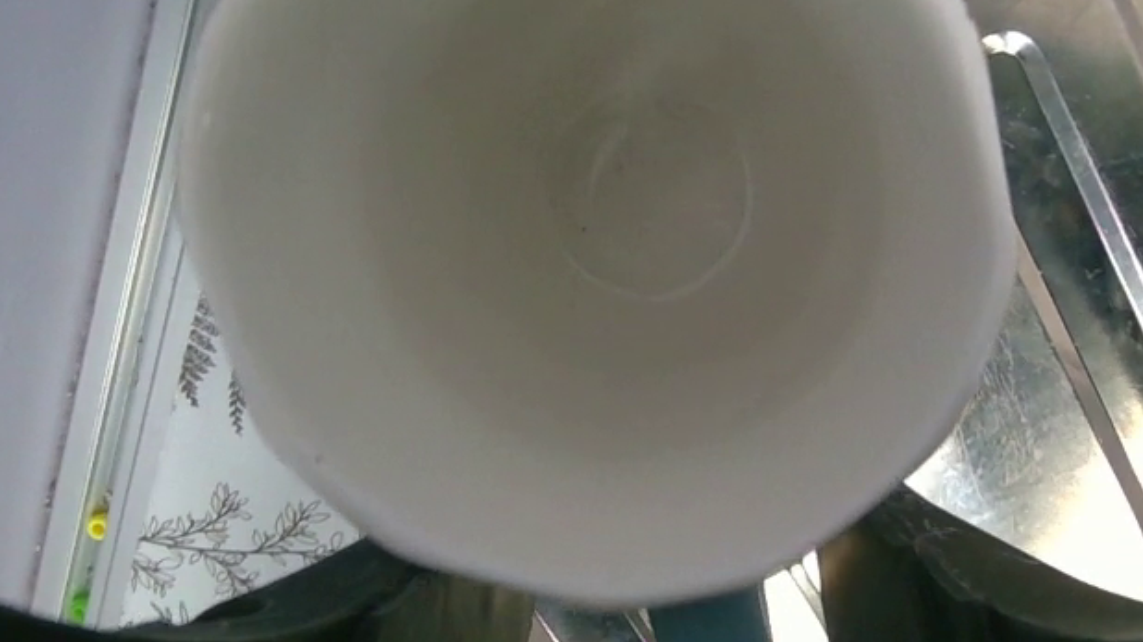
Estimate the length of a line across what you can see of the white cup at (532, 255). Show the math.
Actual size ≈ 8.0 cm
Endpoints: (193, 255), (1012, 255)
Size in the image = 1012 - 193 = 819 px
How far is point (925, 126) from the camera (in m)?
0.078
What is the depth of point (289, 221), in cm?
8.2
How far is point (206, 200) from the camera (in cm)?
7.6
